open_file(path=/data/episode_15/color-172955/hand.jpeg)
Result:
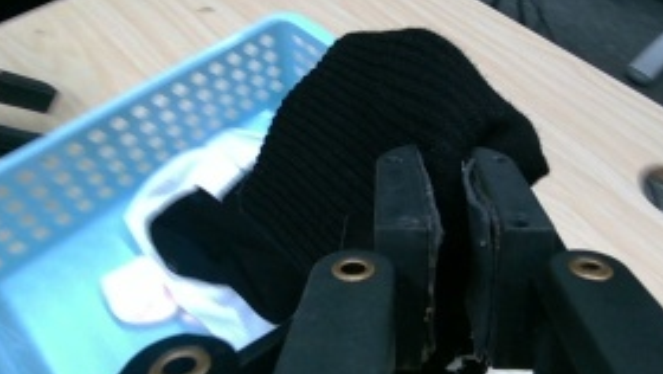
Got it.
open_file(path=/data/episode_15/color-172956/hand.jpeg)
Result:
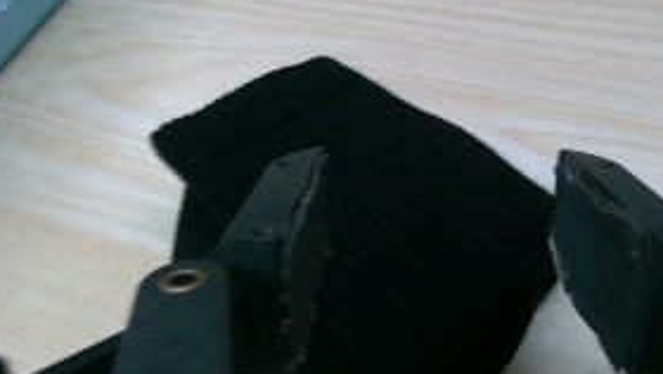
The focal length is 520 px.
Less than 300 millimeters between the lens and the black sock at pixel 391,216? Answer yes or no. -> yes
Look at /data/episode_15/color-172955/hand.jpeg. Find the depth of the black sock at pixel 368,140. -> 125 millimeters
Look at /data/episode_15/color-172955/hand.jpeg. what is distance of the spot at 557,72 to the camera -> 459 millimeters
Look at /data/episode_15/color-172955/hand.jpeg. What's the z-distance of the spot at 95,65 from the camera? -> 485 millimeters
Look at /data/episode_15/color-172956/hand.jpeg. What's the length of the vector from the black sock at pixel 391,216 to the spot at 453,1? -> 102 millimeters
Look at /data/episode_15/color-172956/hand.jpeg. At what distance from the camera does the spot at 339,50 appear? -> 197 millimeters
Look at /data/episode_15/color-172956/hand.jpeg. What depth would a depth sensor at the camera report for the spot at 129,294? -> 166 millimeters
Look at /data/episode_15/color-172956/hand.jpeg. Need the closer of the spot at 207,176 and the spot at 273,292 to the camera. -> the spot at 273,292
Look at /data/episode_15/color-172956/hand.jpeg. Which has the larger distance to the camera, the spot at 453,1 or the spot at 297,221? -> the spot at 453,1
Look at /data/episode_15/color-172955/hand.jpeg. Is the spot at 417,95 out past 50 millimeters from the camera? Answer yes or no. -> yes
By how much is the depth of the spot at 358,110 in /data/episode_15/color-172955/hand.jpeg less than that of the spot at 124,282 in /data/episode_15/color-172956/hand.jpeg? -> 38 millimeters
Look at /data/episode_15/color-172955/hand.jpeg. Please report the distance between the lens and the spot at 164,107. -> 367 millimeters
